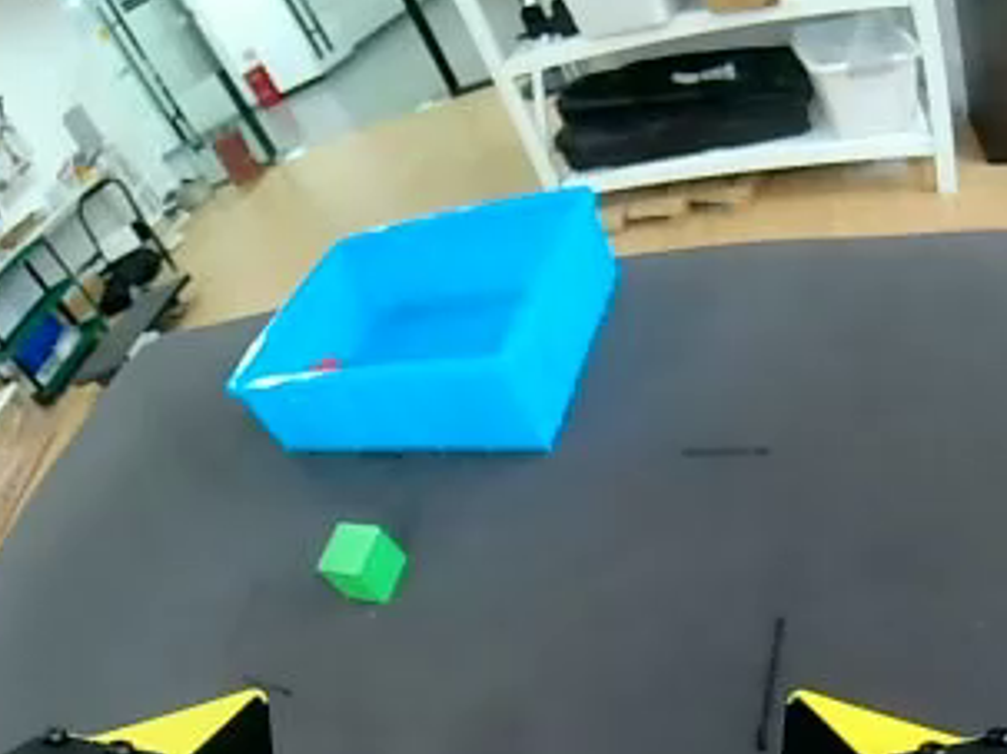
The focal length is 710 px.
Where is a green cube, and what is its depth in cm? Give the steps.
Pixel: (357, 559)
Endpoints: (325, 543), (400, 580)
Size in the image = √((400 - 325)² + (580 - 543)²) = 84 px
True size ≈ 4.5 cm
Distance from the camera = focal length × true size / size in the image = 710 × 4.5 / 84 = 38.0 cm
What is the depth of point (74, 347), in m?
3.248
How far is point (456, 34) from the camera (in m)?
3.222
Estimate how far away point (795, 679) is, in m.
0.256
